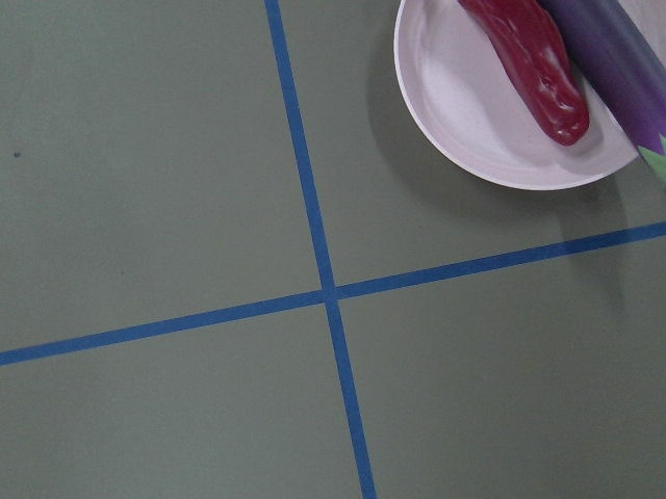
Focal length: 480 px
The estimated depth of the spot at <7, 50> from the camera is 37.5 centimetres.
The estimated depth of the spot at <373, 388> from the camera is 36.0 centimetres.
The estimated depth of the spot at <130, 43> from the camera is 37.0 centimetres.
